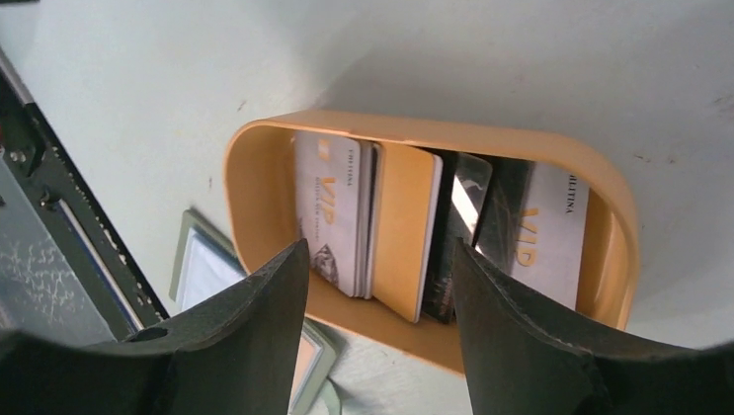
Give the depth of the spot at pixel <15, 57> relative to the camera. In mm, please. About 402 mm.
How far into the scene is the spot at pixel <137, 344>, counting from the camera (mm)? About 63 mm.
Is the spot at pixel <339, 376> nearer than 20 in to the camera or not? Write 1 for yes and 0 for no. 1
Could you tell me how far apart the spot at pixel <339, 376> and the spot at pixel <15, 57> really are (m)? About 0.413 m.
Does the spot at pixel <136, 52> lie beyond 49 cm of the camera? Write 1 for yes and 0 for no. 0
